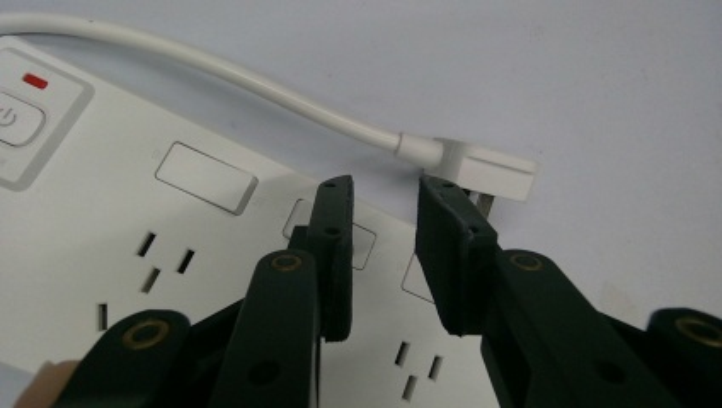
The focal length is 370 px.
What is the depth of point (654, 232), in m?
0.18
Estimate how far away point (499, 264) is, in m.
0.07
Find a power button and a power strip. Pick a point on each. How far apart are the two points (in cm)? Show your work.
Power button: pixel (21, 114), depth: about 10.9 cm
Power strip: pixel (147, 208), depth: about 11.4 cm
Gap in the image plane: about 4.5 cm
Depth gap = 11.4 - 10.9 = 0.5 cm
Total distance = sqrt(gap in the image plane^2 + depth gap^2) = sqrt(4.5^2 + 0.5^2) = 4.5 cm
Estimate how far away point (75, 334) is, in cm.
10.4
